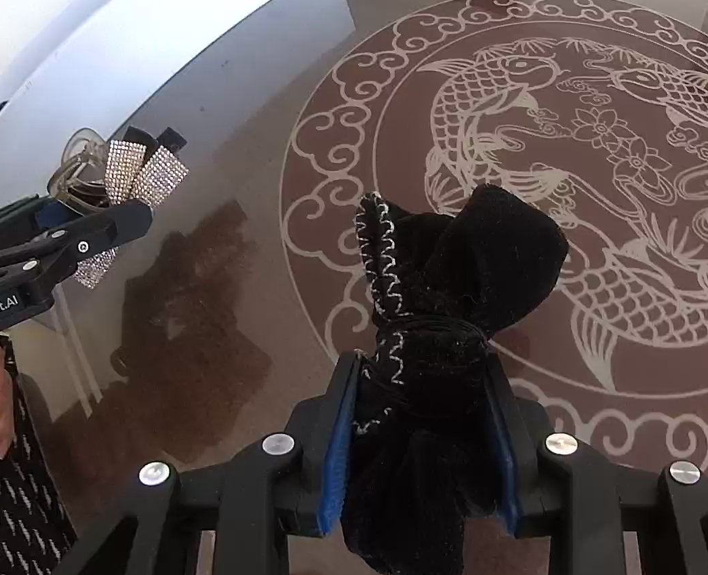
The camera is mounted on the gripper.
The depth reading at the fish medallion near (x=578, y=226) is 6 in.
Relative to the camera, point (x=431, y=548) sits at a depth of 3 in.
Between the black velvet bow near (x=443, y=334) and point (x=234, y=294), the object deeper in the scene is point (x=234, y=294).
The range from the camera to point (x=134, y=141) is 8 in.
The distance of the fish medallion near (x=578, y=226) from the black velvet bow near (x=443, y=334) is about 4 in.
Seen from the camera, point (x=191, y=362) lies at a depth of 8 in.
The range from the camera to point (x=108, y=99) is 12 in.
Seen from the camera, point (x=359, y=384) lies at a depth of 4 in.
